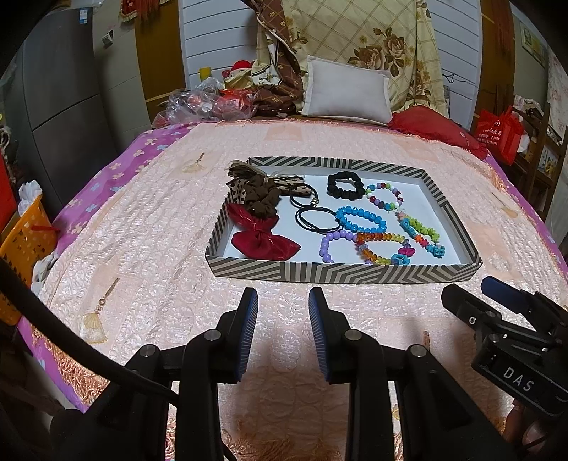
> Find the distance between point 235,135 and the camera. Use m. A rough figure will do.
0.57 m, roughly.
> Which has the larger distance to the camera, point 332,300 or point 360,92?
The more distant is point 360,92.
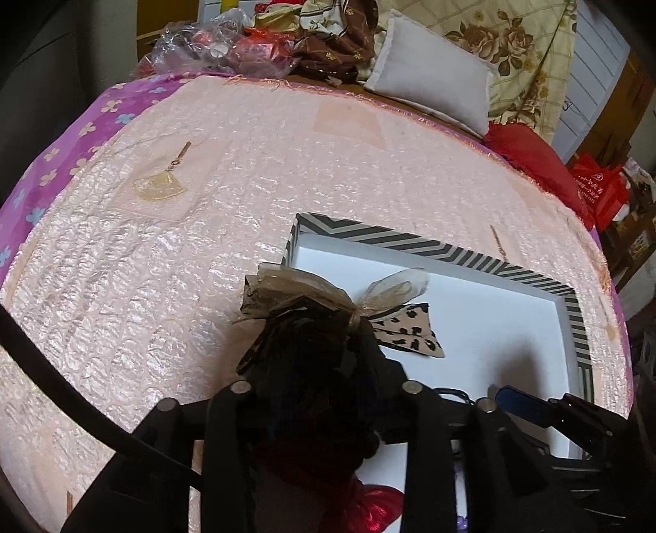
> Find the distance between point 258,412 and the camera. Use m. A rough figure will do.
0.07 m, roughly.
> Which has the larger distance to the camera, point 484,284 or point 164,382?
The more distant is point 484,284.
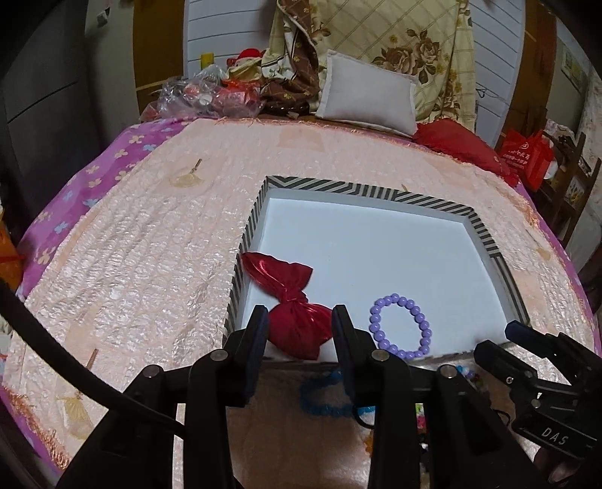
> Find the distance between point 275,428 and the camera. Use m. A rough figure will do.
0.14 m, roughly.
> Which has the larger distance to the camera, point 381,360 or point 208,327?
The more distant is point 208,327.
